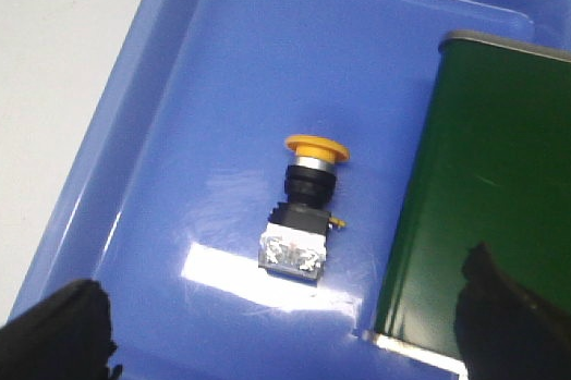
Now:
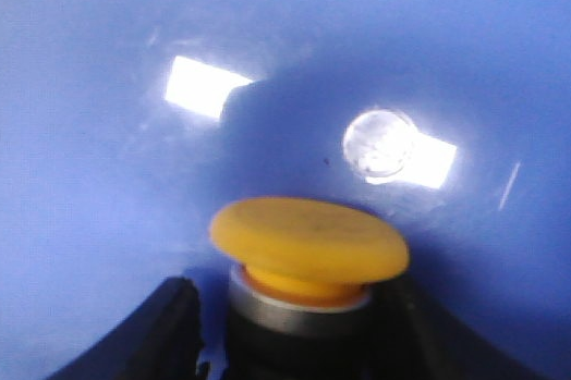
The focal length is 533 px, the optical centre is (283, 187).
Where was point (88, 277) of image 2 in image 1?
[216, 186]
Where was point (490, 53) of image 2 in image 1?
[366, 102]
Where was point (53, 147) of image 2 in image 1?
[207, 138]
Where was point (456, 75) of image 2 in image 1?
[355, 109]
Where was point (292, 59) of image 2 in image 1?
[297, 106]
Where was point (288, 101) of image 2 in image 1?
[295, 120]
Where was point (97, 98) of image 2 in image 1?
[225, 121]
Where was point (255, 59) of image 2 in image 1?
[283, 106]
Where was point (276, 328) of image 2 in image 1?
[292, 171]
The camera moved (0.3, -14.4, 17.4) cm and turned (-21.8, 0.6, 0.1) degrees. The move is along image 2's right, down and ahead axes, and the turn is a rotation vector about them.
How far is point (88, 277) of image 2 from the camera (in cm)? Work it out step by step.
Same point in image 1: (216, 186)
Lens distortion: small
With the camera's turn undone = (216, 186) rotated by (21.8, -0.6, -0.1) degrees = (205, -27)
Shift in y = -27 - 277 = -304 px
Pixels from centre = -27 - 187 = -214 px
Depth = (focal length * move down - pixels from centre * move ahead) / shift = (533 * (-14.4) - (-214) * 17.4) / (-304) = (-7675.2 - (-3723.6)) / (-304) = -3951.6 / (-304) = 13.0 cm
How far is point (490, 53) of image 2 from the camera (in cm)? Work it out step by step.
Same point in image 1: (366, 102)
Lens distortion: small
With the camera's turn undone = (366, 102) rotated by (21.8, -0.6, -0.1) degrees = (372, -131)
Shift in y = -131 - 53 = -184 px
Pixels from centre = -131 - 187 = -318 px
Depth = (focal length * move down - pixels from centre * move ahead) / shift = (533 * (-14.4) - (-318) * 17.4) / (-184) = (-7675.2 - (-5533.2)) / (-184) = -2142 / (-184) = 11.6 cm
